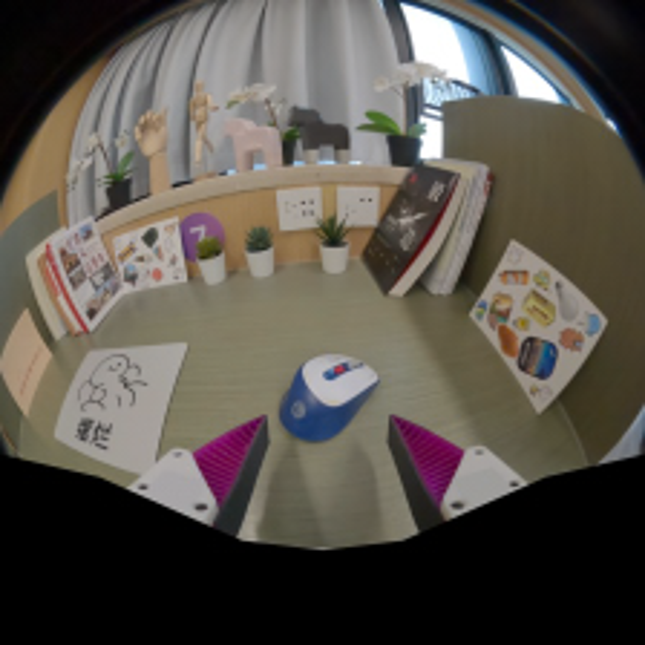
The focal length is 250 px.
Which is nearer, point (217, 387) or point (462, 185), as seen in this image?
point (217, 387)

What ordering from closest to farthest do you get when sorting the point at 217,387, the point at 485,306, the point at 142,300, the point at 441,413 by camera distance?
the point at 441,413 → the point at 217,387 → the point at 485,306 → the point at 142,300

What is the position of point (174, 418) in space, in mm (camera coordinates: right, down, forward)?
(-170, 111, 235)

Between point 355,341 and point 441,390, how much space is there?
13.0cm

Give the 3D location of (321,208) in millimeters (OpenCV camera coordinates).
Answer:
(-4, -227, 473)

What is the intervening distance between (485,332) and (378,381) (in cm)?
20.3

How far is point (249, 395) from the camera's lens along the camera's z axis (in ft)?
0.87

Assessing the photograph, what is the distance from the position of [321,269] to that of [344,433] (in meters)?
0.36

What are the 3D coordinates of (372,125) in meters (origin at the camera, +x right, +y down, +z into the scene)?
(0.109, -0.431, 0.418)

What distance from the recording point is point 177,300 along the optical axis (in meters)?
0.44

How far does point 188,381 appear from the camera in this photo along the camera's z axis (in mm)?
280

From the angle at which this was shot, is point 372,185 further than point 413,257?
Yes

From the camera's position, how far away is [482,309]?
338 mm

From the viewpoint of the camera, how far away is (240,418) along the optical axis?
0.24m

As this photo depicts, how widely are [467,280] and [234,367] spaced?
440 millimetres

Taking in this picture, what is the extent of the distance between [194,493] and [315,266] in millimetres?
493

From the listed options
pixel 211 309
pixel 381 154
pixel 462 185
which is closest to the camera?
pixel 462 185

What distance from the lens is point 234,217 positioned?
46.4cm

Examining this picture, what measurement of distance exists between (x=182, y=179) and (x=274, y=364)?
2.561ft

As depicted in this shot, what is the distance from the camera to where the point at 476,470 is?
2.95 inches

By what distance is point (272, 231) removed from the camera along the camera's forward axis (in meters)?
0.49

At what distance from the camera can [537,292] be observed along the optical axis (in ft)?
0.79

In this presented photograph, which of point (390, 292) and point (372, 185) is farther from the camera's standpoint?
point (372, 185)
